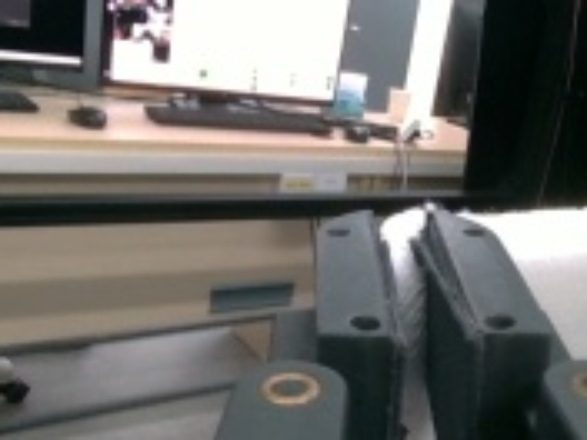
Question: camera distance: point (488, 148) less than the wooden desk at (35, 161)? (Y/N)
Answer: N.

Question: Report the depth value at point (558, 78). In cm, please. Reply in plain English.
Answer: Point (558, 78) has a depth from the camera of 143.7 cm.

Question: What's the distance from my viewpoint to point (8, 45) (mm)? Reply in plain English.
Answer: The depth of point (8, 45) is 1622 mm.

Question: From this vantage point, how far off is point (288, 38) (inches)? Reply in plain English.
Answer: Looking through the camera, point (288, 38) is about 73.1 in away.

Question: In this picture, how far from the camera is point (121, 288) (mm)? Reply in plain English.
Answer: Point (121, 288) lies at roughly 1515 mm from the camera.

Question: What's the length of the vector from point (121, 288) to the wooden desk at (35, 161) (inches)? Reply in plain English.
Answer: The wooden desk at (35, 161) lies at a distance from point (121, 288) of about 13.4 in.

